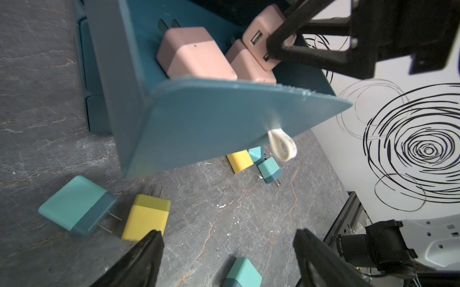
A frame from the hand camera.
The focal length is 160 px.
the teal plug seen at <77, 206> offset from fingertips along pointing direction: 50 mm
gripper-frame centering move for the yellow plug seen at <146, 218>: Left 92 mm, then down 63 mm
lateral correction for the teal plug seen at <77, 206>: Left
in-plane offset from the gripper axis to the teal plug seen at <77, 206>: Left 144 mm, then down 30 mm
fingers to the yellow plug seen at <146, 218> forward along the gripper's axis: 65 mm
